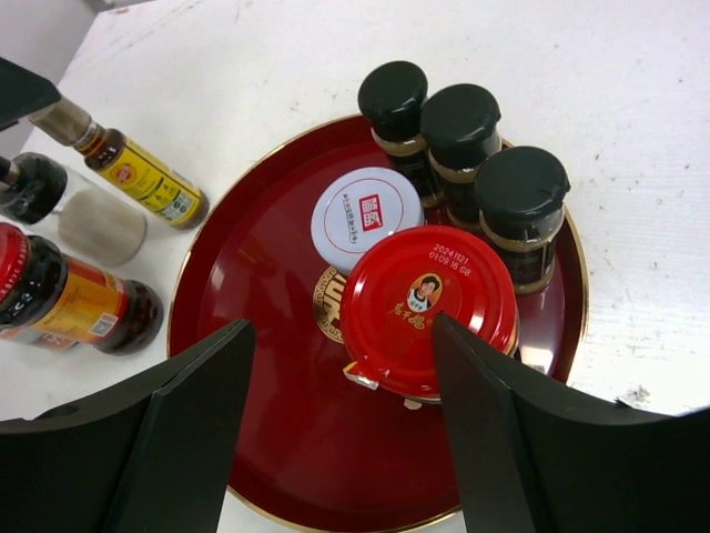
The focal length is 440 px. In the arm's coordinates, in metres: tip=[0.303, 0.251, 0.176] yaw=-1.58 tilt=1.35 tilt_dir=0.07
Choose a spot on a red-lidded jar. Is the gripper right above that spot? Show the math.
Red-lidded jar: at (427, 309)
Going straight down, the gripper lands at: (358, 339)
Gap right in the picture ≈ 0.027 m
Gap up in the picture ≈ 0.008 m
Picture right, in the arm's axes = (cos(yaw), sin(yaw)) = (cos(-1.58), sin(-1.58)) = (-0.009, -1.000)
Picture up, in the arm's axes = (-sin(yaw), cos(yaw)) = (1.000, -0.009)
Move = gap right × picture right + gap up × picture up = 0.027 × (-0.009, -1.000) + 0.008 × (1.000, -0.009) = (0.008, -0.027) m
New position = tip + move = (0.303, 0.251) + (0.008, -0.027) = (0.311, 0.224) m
Distance to move = √(0.008² + (-0.027)²) = 0.028 m
Lined up (within 0.02 m)? 0.028 ≥ 0.02, so no
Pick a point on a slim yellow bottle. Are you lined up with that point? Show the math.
Slim yellow bottle: at (139, 172)
Going straight down, the gripper lands at: (358, 339)
Gap right in the picture ≈ -0.203 m
Gap up in the picture ≈ 0.177 m
Picture right, in the arm's axes = (cos(yaw), sin(yaw)) = (cos(-1.58), sin(-1.58)) = (-0.009, -1.000)
Picture up, in the arm's axes = (-sin(yaw), cos(yaw)) = (1.000, -0.009)
Move = gap right × picture right + gap up × picture up = -0.203 × (-0.009, -1.000) + 0.177 × (1.000, -0.009) = (0.179, 0.201) m
New position = tip + move = (0.303, 0.251) + (0.179, 0.201) = (0.482, 0.452) m
Distance to move = √(0.179² + 0.201²) = 0.269 m
Lined up (within 0.02 m)? 0.269 ≥ 0.02, so no
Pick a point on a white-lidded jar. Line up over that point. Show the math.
White-lidded jar: at (366, 211)
Going straight down, the gripper lands at: (358, 339)
Gap right in the picture ≈ -0.008 m
Gap up in the picture ≈ 0.081 m
Picture right, in the arm's axes = (cos(yaw), sin(yaw)) = (cos(-1.58), sin(-1.58)) = (-0.009, -1.000)
Picture up, in the arm's axes = (-sin(yaw), cos(yaw)) = (1.000, -0.009)
Move = gap right × picture right + gap up × picture up = -0.008 × (-0.009, -1.000) + 0.081 × (1.000, -0.009) = (0.081, 0.007) m
New position = tip + move = (0.303, 0.251) + (0.081, 0.007) = (0.384, 0.258) m
Distance to move = √(0.081² + 0.007²) = 0.081 m
Lined up before moving (within 0.02 m)? 0.081 ≥ 0.02, so no
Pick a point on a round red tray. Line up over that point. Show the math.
Round red tray: at (277, 444)
Going straight down, the gripper lands at: (358, 339)
Gap right in the picture ≈ -0.112 m
Gap up in the picture ≈ -0.022 m
Picture right, in the arm's axes = (cos(yaw), sin(yaw)) = (cos(-1.58), sin(-1.58)) = (-0.009, -1.000)
Picture up, in the arm's axes = (-sin(yaw), cos(yaw)) = (1.000, -0.009)
Move = gap right × picture right + gap up × picture up = -0.112 × (-0.009, -1.000) + (-0.022) × (1.000, -0.009) = (-0.021, 0.112) m
New position = tip + move = (0.303, 0.251) + (-0.021, 0.112) = (0.282, 0.363) m
Distance to move = √((-0.021)² + 0.112²) = 0.114 m
Lined up before moving (within 0.02 m)? 0.114 ≥ 0.02, so no
